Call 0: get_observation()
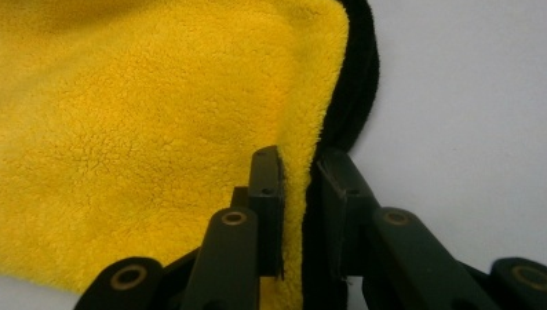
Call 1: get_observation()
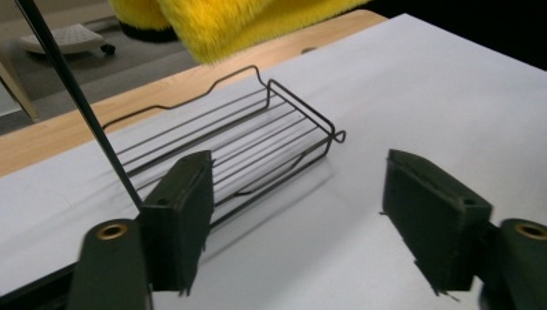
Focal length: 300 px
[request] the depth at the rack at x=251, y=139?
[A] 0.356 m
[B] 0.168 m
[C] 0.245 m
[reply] [A]
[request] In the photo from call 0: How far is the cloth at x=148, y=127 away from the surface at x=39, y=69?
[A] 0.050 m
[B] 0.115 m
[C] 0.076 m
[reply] [C]
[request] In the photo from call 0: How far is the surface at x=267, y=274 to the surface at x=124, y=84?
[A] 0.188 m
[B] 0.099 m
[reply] [B]
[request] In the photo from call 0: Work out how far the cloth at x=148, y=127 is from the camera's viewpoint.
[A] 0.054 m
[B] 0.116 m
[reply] [B]
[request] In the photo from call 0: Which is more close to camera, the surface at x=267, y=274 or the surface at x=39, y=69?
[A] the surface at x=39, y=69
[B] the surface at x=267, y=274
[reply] [B]
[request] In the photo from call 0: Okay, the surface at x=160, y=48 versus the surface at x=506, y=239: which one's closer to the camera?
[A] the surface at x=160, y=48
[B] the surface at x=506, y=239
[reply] [B]
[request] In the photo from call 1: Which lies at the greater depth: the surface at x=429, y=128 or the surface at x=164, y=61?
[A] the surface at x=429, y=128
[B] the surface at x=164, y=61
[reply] [B]
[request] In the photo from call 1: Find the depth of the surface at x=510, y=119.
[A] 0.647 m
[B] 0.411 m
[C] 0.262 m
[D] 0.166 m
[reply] [B]
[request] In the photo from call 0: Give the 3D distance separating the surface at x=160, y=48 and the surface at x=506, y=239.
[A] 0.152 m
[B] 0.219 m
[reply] [A]
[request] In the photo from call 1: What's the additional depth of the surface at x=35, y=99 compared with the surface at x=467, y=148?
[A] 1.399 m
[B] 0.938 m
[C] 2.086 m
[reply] [B]
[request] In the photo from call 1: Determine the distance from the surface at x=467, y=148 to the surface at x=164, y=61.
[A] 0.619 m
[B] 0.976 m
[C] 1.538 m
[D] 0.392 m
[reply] [C]
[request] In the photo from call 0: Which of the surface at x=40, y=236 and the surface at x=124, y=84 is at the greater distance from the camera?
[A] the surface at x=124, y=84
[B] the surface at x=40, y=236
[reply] [A]
